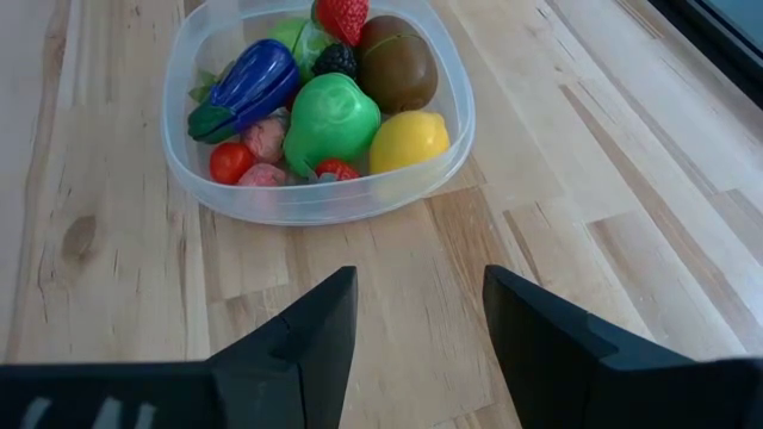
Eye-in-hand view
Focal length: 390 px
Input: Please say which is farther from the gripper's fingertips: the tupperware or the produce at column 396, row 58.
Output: The produce.
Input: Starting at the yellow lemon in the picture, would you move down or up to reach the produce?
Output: Up.
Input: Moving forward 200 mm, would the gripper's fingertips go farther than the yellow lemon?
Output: Yes.
